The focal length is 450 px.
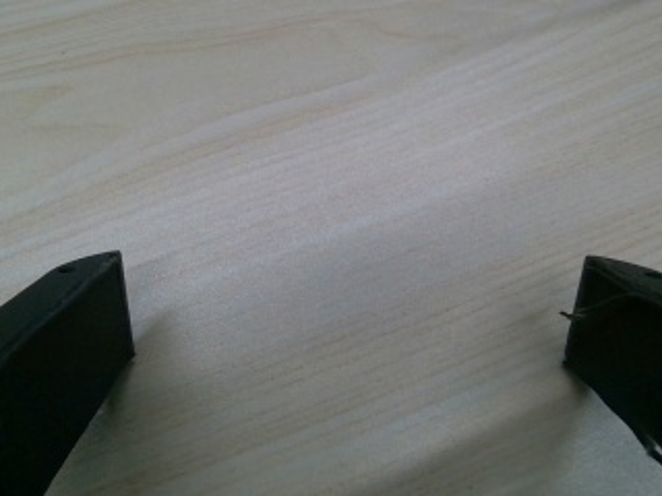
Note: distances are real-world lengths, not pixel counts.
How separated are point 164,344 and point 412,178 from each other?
0.076 metres

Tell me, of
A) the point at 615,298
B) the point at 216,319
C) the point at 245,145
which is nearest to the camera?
the point at 615,298

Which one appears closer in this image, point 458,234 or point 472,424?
point 472,424

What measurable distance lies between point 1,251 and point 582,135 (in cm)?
16.2

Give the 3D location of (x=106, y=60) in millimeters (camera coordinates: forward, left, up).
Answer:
(138, 72, 60)

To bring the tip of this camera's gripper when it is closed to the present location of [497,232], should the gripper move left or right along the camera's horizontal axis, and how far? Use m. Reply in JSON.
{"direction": "right", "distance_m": 0.038}

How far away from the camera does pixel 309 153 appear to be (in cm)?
12.5

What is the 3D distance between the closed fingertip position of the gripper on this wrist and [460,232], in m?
0.031

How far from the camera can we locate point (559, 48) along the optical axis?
15.1 cm

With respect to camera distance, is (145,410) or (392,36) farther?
(392,36)

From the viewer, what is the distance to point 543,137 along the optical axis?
13.2 cm

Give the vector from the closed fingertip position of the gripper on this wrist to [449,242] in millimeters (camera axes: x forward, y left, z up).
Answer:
(2, -25, 8)

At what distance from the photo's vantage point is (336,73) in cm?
14.0

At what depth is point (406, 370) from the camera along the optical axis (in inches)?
3.92

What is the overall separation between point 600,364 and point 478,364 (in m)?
0.024

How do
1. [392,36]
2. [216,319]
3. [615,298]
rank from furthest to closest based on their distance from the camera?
1. [392,36]
2. [216,319]
3. [615,298]

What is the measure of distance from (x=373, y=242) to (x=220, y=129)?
56mm

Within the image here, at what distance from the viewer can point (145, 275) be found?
0.106 meters

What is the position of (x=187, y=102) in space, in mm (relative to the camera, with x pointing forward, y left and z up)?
(132, 43, 44)

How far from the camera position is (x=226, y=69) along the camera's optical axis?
0.457ft

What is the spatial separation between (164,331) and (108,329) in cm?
2.4

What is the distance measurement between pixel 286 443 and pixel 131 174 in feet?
0.265

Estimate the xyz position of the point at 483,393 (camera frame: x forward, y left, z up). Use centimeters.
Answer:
(9.8, -3.3, -3.1)

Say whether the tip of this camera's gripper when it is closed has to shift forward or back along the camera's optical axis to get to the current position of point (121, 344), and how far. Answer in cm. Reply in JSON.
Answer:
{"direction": "back", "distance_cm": 2.7}

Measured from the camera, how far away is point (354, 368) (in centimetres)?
9.9

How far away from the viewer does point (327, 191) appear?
0.394 feet

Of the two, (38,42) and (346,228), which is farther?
(38,42)
